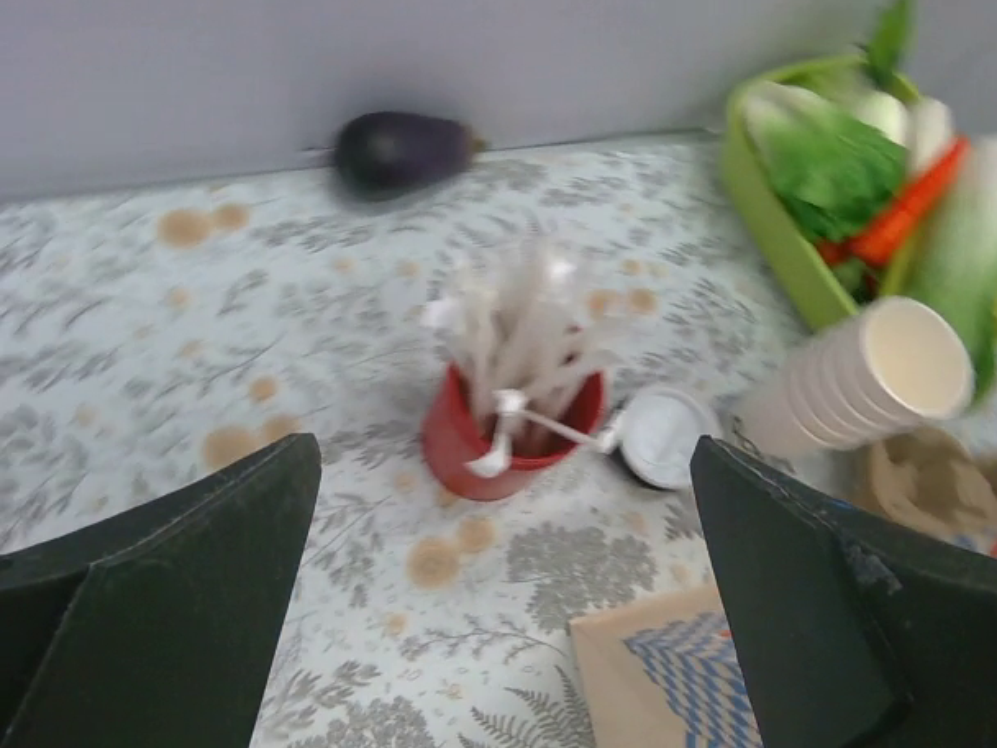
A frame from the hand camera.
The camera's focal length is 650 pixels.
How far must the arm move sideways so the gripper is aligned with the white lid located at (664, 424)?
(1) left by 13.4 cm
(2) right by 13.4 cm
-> 2
